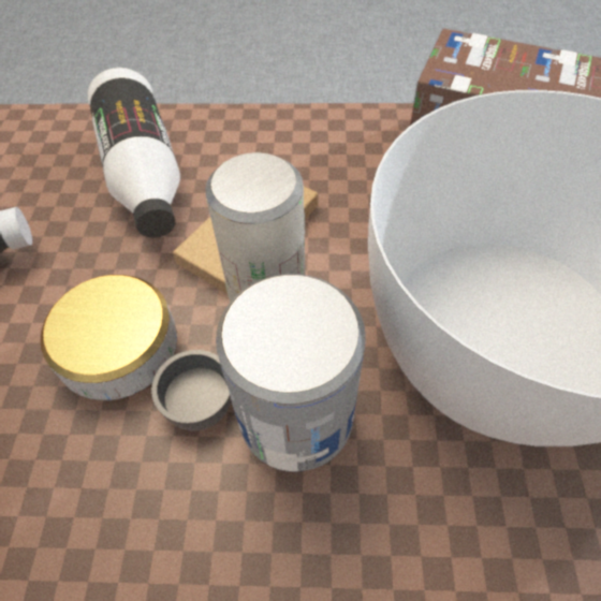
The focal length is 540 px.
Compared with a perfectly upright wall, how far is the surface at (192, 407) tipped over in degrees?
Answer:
90 degrees.
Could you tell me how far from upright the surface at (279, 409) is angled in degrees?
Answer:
0 degrees.
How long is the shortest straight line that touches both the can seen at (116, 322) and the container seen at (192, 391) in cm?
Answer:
0.5 cm.
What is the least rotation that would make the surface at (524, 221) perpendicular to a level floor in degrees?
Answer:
20 degrees.
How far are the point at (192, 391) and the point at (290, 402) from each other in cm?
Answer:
13.3 cm.
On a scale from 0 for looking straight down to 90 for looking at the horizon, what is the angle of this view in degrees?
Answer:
35 degrees.
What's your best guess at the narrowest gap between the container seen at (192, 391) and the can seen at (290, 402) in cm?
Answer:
0.5 cm.
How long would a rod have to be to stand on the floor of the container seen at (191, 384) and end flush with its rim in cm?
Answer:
1.7 cm.
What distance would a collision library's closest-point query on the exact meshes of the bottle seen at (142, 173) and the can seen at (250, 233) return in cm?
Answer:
7.6 cm.
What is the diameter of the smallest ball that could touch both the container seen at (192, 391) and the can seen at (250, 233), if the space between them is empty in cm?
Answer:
2.8 cm.
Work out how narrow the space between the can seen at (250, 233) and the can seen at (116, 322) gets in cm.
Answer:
4.1 cm.
